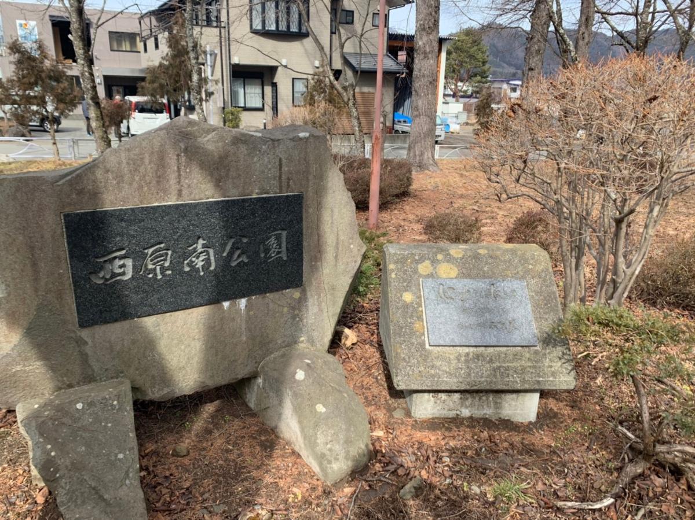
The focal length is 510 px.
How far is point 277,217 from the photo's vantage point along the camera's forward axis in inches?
128

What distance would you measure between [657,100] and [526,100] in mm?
3083

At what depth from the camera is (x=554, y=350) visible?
3342 mm

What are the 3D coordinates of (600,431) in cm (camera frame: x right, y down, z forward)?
(164, 111, 329)

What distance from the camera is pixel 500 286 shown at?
3471mm

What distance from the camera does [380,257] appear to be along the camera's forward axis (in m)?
5.53

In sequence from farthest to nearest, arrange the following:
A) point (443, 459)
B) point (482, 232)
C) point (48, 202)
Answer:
1. point (482, 232)
2. point (443, 459)
3. point (48, 202)

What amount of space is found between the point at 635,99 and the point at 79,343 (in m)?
4.38

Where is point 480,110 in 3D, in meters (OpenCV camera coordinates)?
(6.50, -7.28, 24.72)

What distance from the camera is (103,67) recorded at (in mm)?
30297

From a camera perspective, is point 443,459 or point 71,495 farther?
point 443,459

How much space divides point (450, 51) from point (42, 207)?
2244 inches

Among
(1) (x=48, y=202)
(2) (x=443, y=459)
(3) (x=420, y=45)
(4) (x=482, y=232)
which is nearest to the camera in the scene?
(1) (x=48, y=202)

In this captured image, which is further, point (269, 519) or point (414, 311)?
point (414, 311)

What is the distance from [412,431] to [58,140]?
20.4 meters

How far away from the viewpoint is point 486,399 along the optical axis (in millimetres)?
3381

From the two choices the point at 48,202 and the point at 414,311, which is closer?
the point at 48,202

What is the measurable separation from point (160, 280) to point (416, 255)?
5.53ft

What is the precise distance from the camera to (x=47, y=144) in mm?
17922

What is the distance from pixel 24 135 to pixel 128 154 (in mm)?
20663

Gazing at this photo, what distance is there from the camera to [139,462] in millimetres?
3066

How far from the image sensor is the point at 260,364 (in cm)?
340

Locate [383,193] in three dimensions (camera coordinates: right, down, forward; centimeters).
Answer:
(65, -122, 928)
